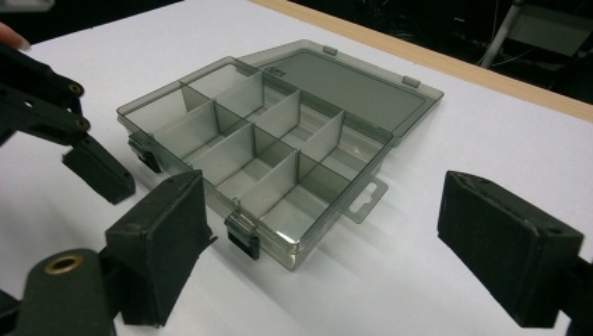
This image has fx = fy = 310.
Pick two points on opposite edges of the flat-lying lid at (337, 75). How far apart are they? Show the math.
Actual span ≈ 20.2 cm
Edges: (276, 47), (422, 115)
Apparent span = √((422 − 276)² + (115 − 47)²) = 161 px
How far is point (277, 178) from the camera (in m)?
0.223
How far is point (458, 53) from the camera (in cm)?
173.2
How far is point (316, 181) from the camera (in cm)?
23.4
